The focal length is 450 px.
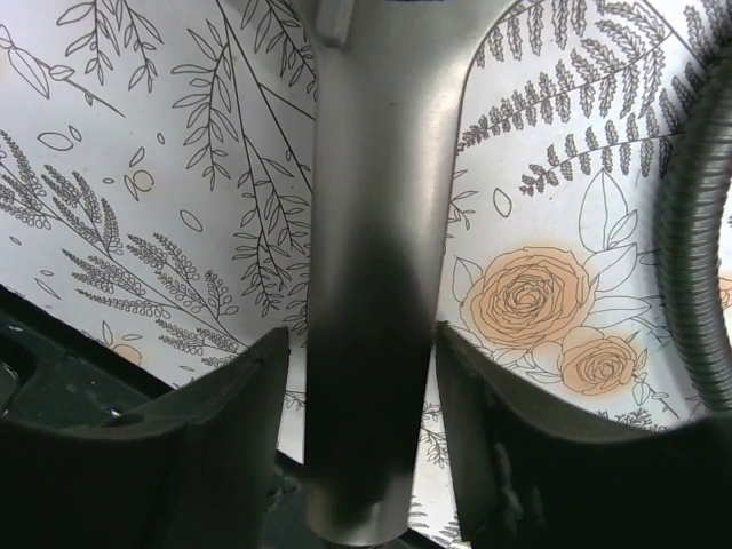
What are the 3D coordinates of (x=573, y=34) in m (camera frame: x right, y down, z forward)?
(0.049, -0.058, 0.106)

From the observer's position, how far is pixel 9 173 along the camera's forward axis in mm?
124

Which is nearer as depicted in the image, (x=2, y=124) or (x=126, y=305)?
(x=2, y=124)

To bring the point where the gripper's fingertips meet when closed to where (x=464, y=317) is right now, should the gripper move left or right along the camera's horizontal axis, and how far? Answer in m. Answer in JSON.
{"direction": "right", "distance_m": 0.034}

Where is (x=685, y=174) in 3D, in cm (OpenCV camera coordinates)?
(8.3, -2.7, 11.6)

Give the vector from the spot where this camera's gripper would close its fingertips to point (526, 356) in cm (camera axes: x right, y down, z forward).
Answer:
(5.7, 0.8, 0.7)

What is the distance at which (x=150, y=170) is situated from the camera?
0.406 ft

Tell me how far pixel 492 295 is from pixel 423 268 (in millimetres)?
45

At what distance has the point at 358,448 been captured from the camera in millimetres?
120

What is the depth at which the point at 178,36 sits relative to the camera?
0.11 meters

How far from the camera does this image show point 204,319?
0.490 ft

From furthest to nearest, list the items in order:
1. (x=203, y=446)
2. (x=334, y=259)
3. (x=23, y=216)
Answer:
1. (x=23, y=216)
2. (x=334, y=259)
3. (x=203, y=446)

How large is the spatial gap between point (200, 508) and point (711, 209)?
0.459 ft

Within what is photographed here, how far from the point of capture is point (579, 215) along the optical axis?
0.13m

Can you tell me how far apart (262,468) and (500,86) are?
112 millimetres

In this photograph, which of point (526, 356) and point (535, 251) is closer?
point (535, 251)

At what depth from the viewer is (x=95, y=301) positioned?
0.479ft

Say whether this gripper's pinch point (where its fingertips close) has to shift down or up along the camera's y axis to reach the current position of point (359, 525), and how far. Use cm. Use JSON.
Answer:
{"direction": "down", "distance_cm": 5.3}

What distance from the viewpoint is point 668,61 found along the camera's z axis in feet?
0.35

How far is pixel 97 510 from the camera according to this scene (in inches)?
1.97

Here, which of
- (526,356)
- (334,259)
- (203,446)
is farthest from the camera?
(526,356)

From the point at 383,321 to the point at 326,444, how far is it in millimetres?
41

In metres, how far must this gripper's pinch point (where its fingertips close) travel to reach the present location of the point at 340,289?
0.04

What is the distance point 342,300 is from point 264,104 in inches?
2.13

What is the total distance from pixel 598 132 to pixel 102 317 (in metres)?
0.16

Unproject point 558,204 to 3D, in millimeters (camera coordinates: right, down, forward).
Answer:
(55, -21, 127)
